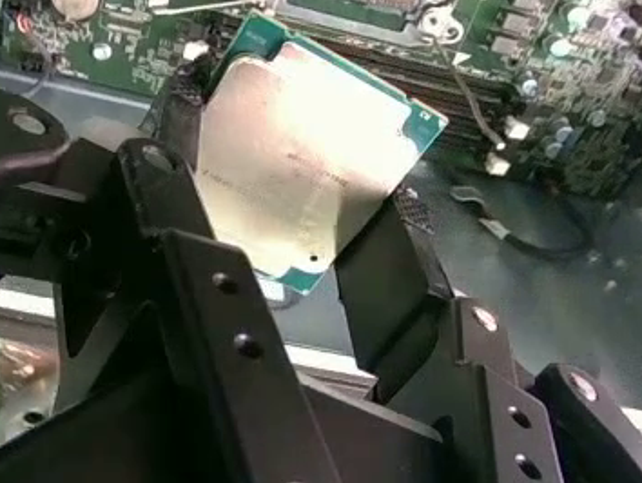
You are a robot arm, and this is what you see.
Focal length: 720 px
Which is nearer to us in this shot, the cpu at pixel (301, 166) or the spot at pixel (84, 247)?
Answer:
spot at pixel (84, 247)
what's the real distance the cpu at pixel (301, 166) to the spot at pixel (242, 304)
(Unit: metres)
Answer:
0.065
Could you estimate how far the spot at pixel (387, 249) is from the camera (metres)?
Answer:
0.150
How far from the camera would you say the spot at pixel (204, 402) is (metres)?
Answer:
0.073
